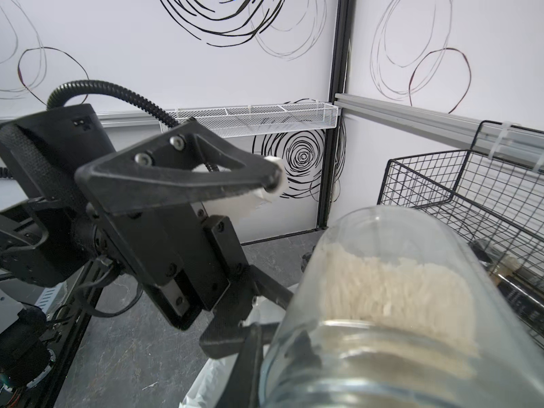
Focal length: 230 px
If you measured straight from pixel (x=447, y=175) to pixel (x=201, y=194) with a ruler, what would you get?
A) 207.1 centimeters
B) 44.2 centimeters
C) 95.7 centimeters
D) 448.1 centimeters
B
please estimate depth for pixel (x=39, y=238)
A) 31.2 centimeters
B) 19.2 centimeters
B
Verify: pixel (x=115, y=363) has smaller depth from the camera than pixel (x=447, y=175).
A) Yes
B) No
B
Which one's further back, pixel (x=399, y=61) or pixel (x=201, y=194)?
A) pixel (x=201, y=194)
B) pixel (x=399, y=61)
B
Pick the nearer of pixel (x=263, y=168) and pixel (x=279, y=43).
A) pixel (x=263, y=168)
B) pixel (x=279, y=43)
A
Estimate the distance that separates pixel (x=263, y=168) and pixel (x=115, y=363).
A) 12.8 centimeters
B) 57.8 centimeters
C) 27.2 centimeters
B
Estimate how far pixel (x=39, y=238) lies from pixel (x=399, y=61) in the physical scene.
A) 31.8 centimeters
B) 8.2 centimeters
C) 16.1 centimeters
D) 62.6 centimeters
D
